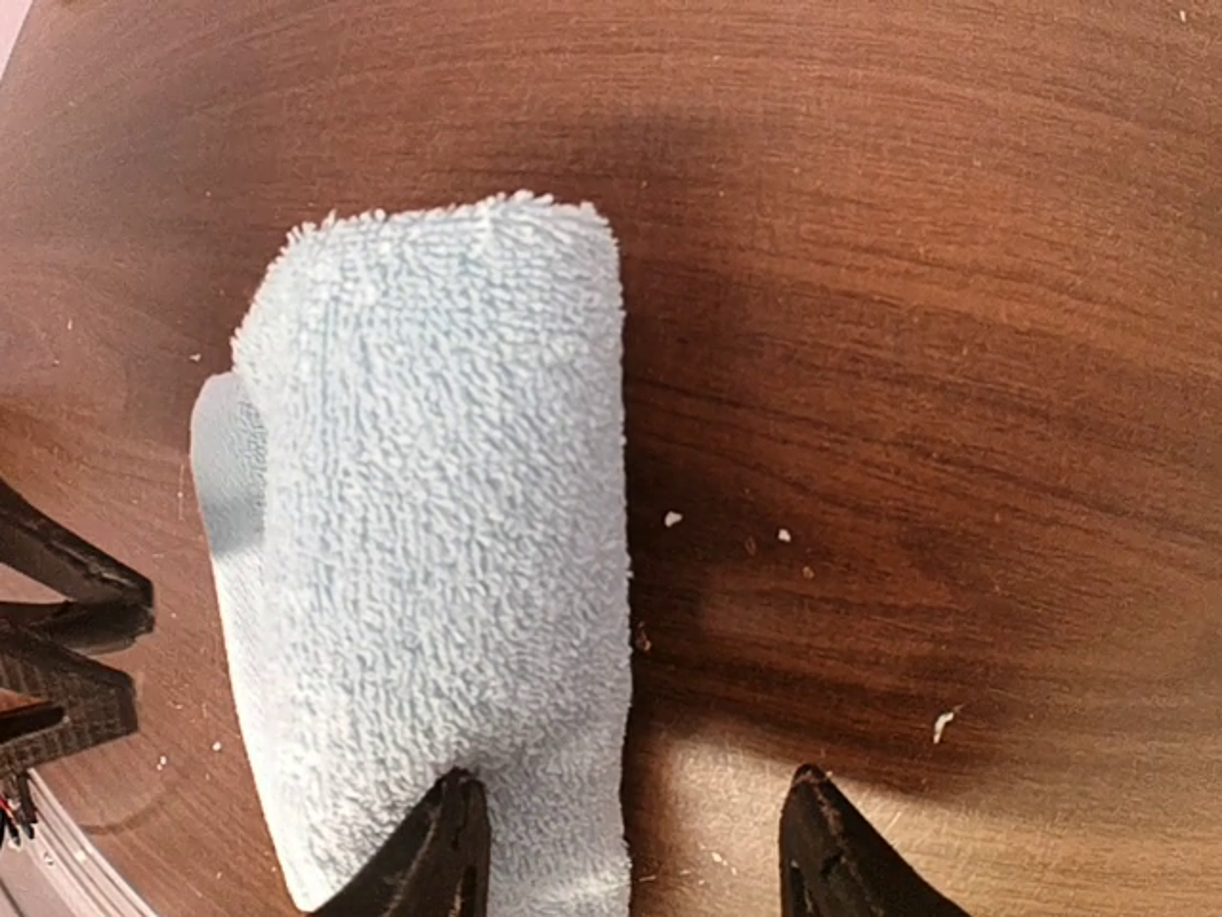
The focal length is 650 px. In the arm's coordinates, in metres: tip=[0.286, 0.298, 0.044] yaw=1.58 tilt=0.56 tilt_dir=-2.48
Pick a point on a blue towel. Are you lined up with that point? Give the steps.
Blue towel: pixel (440, 554)
Where the gripper would land: (689, 727)
Gap right in the image ≈ -0.015 m
Gap up in the image ≈ 0.042 m
Image right, in the arm's axes = (cos(yaw), sin(yaw)) = (cos(1.58), sin(1.58)) = (-0.009, 1.000)
Image up, in the arm's axes = (-sin(yaw), cos(yaw)) = (-1.000, -0.009)
Move = gap right · image right + gap up · image up = -0.015 · (-0.009, 1.000) + 0.042 · (-1.000, -0.009) = (-0.042, -0.015) m
Goal = tip + move = (0.286, 0.298) + (-0.042, -0.015) = (0.244, 0.283) m
Distance to move = √((-0.042)² + (-0.015)²) = 0.045 m
Lined up (within 0.02 m)? 0.045 ≥ 0.02, so no
